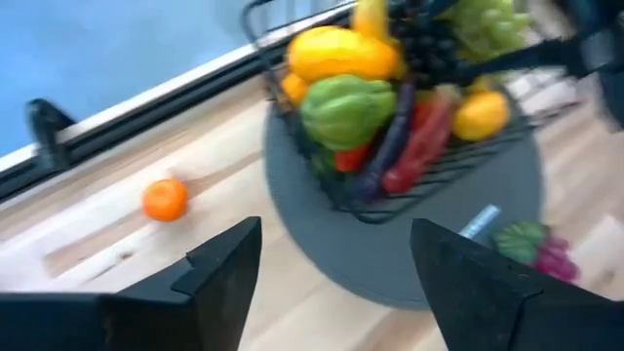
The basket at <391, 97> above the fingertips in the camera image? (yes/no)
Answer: Yes.
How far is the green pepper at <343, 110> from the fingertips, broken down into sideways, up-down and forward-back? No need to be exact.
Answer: Right 1in; up 1in; forward 6in.
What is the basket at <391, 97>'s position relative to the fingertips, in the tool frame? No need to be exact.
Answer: Right 3in; up 1in; forward 9in.
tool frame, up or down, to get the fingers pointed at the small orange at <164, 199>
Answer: Down.
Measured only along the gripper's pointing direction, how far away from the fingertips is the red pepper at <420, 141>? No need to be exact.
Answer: ~7in.
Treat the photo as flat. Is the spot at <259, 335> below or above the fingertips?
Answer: Below.
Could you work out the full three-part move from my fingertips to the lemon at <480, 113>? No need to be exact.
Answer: Right 7in; up 0in; forward 10in.
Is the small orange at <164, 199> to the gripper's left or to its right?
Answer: Left.
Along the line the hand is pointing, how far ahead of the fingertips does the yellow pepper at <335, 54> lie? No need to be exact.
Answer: ~9in.
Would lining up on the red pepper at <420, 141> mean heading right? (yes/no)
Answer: Yes.
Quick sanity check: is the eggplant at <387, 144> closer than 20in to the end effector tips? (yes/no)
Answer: Yes.
